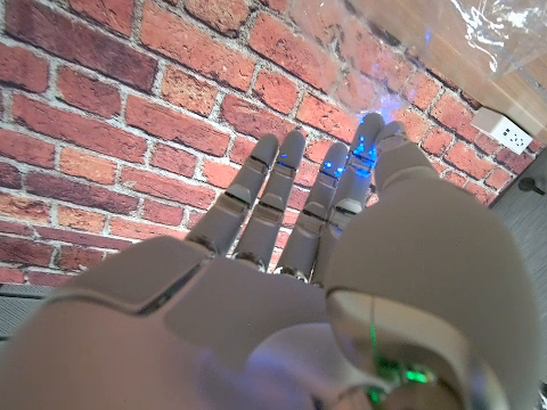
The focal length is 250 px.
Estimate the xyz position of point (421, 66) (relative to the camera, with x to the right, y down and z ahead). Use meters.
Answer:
(0.321, -0.277, 0.516)

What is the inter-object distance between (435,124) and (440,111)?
32 millimetres

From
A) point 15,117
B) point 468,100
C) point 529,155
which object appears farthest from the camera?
point 529,155

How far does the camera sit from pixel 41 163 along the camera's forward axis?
547 mm

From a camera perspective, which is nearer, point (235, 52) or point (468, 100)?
point (235, 52)

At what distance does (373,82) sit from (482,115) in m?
0.31

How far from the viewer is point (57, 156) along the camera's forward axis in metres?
0.54

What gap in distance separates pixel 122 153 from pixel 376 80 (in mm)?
532

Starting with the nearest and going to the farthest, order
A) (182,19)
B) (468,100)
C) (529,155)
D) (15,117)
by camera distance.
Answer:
(182,19) → (15,117) → (468,100) → (529,155)

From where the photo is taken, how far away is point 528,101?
351 millimetres

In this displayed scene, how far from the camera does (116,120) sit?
51.4 cm

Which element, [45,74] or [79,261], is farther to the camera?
[79,261]

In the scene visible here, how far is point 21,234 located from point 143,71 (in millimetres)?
449

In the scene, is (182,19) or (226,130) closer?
(182,19)

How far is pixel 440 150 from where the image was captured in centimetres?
64.1

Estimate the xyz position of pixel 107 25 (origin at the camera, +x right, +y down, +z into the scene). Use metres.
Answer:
(-0.247, -0.253, 0.438)

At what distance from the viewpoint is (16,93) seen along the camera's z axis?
47.9 cm

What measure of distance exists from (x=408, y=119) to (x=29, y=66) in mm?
708

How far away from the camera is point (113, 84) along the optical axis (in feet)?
1.58

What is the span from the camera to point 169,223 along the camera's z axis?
2.164 ft

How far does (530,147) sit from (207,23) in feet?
2.93

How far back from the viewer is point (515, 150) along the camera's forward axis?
56.7cm

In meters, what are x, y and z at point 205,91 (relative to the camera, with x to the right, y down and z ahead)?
(-0.120, -0.193, 0.500)
